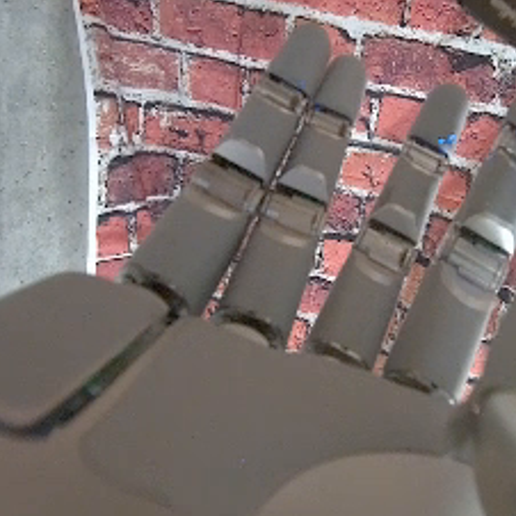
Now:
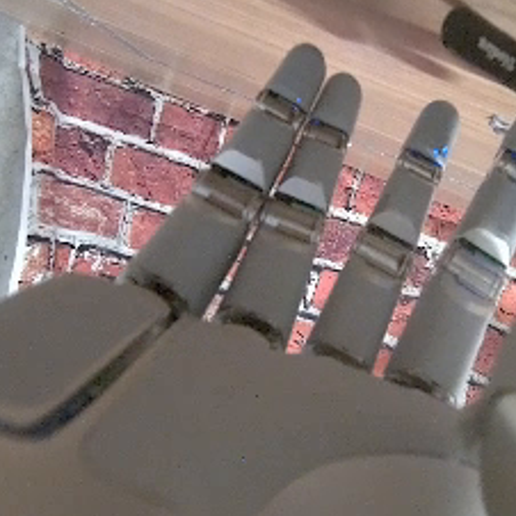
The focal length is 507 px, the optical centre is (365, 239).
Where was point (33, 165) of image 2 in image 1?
[83, 19]
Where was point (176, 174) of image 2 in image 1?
[223, 15]
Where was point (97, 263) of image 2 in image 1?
[164, 119]
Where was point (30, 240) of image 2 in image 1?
[98, 97]
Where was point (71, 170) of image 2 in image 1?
[122, 25]
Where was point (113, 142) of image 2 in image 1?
out of view
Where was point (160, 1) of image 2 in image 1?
out of view
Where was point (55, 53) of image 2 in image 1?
out of view
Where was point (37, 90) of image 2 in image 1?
out of view
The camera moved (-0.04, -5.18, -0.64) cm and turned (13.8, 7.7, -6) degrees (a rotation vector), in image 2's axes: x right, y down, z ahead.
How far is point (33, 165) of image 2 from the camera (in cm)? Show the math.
In image 1: (83, 19)
Lens distortion: small, but non-square pixels can throw off triangulation
Depth by eye: about 58.4 cm
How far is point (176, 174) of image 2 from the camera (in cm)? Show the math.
In image 1: (223, 15)
Lens distortion: small, but non-square pixels can throw off triangulation
Depth by eye: about 70.6 cm
